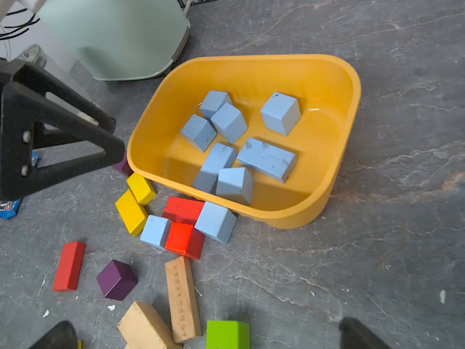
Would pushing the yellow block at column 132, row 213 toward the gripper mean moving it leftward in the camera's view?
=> no
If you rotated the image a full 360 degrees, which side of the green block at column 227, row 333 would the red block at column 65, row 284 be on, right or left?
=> left
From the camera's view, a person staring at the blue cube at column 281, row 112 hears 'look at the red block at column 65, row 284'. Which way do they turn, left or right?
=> left
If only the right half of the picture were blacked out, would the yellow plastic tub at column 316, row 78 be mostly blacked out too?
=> yes
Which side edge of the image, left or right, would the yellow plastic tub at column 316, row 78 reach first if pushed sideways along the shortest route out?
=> right
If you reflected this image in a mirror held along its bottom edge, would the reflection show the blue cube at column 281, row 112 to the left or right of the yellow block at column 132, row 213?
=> right
